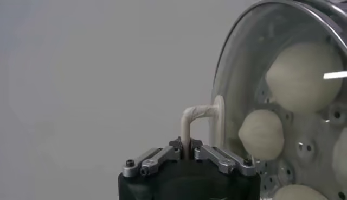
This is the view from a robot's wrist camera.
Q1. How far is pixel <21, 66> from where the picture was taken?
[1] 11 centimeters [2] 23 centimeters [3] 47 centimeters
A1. 3

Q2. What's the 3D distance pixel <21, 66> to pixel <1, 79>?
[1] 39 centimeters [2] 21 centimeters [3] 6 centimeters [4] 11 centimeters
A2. 3

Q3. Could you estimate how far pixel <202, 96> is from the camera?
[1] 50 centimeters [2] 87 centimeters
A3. 1

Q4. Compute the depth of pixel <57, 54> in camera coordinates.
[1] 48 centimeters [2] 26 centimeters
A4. 1

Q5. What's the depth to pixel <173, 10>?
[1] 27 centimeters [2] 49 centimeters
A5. 2

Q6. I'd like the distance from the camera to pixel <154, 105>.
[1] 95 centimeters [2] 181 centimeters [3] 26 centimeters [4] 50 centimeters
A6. 4

